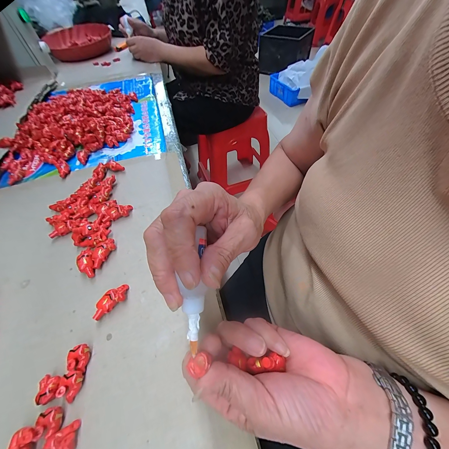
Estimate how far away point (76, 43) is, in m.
0.786
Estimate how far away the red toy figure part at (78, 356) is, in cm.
20.0
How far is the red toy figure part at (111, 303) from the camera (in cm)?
23.1
